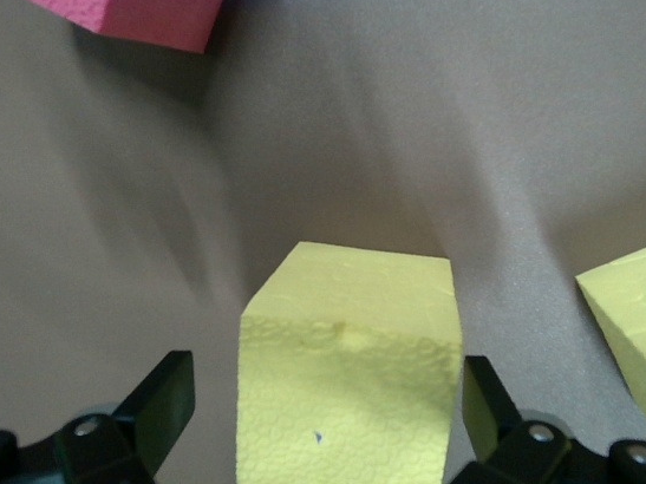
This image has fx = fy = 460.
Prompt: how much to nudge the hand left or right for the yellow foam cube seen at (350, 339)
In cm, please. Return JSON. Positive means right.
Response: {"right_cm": 0.8}

